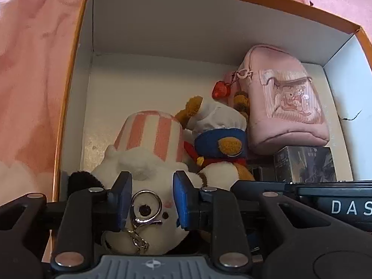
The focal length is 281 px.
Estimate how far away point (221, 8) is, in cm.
24.8
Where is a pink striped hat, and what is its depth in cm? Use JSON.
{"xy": [147, 138], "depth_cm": 19.6}
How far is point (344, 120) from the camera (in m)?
0.272
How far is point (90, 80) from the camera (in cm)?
27.8
